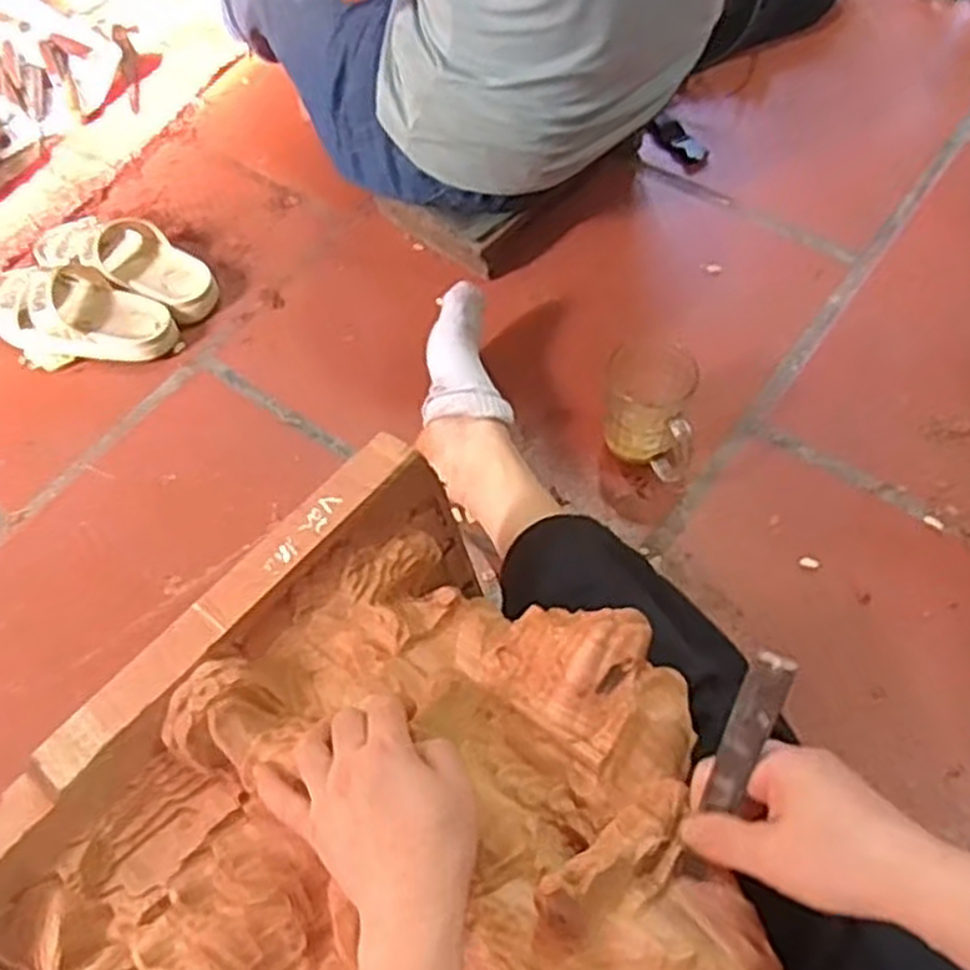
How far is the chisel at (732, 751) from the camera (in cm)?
45.3
